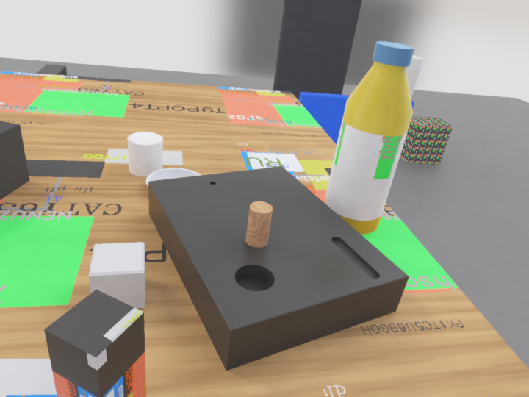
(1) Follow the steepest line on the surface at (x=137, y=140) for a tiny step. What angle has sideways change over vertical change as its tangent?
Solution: around 88°
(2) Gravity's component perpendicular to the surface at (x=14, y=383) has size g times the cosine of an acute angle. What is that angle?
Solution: around 27°
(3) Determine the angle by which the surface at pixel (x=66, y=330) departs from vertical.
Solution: around 90°
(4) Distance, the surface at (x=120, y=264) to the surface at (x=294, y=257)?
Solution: around 11cm
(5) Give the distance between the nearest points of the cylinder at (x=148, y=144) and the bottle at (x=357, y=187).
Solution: around 17cm
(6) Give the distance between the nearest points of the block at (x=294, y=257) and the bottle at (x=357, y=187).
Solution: around 2cm
